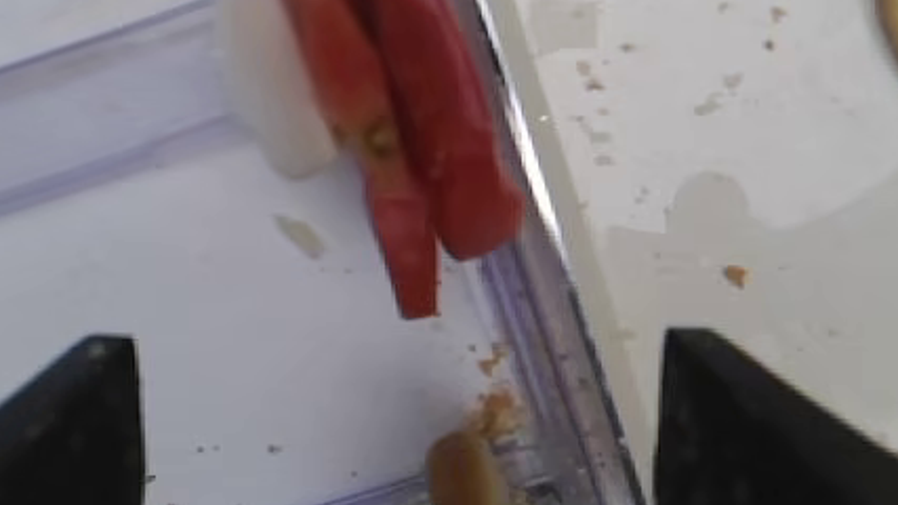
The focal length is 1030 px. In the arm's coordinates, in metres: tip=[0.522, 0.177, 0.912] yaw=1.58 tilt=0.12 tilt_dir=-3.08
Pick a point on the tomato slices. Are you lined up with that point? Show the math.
Tomato slices: at (392, 131)
Where the gripper would land: (396, 207)
Offset right in the picture ≈ -0.001 m
Offset up in the picture ≈ 0.014 m
Picture right, in the arm's axes = (cos(yaw), sin(yaw)) = (cos(1.58), sin(1.58)) = (-0.009, 1.000)
Picture up, in the arm's axes = (-sin(yaw), cos(yaw)) = (-1.000, -0.009)
Move = offset right * picture right + offset up * picture up = -0.001 * (-0.009, 1.000) + 0.014 * (-1.000, -0.009) = (-0.014, -0.001) m
New position = tip + move = (0.522, 0.177) + (-0.014, -0.001) = (0.508, 0.176) m
Length of the move = sqrt((-0.014)^2 + (-0.001)^2) = 0.014 m
Lined up (within 0.02 m)? 0.014 < 0.02, so yes
